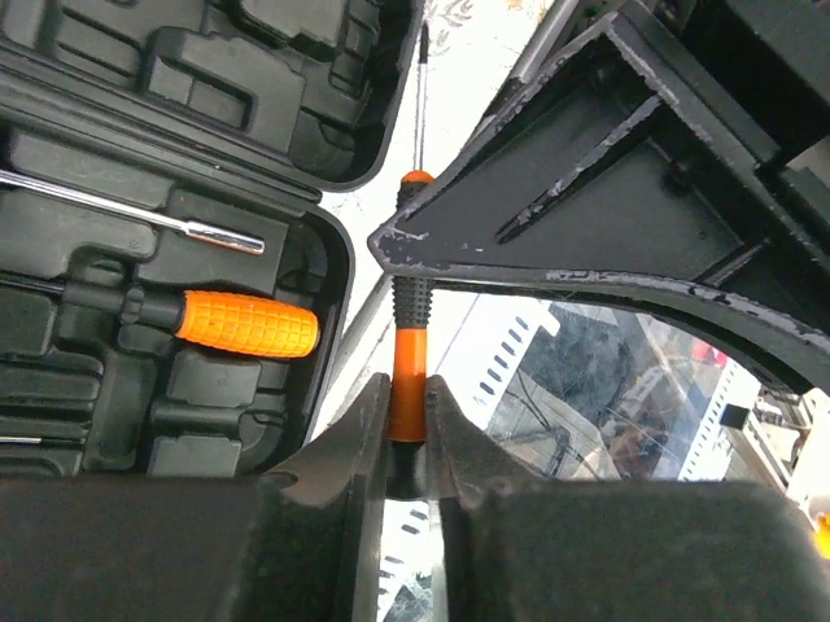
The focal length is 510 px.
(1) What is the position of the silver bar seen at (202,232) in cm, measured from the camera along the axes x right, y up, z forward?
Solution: (-9.1, 3.6, 21.2)
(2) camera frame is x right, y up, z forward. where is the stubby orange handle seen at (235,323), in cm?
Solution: (-7.9, -0.2, 21.9)
